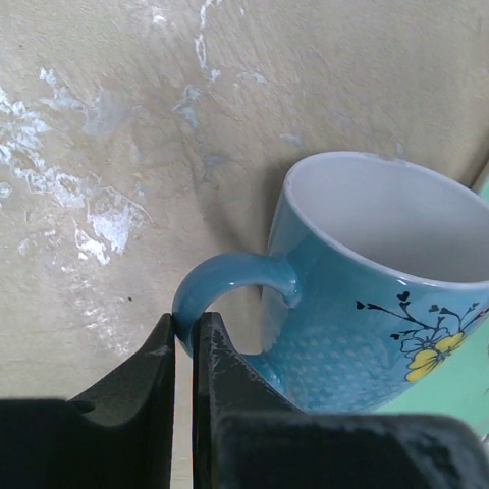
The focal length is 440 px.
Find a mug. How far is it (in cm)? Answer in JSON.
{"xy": [354, 311], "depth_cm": 13.3}
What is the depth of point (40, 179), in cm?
18.5
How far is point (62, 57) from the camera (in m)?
0.169
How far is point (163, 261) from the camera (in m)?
0.207
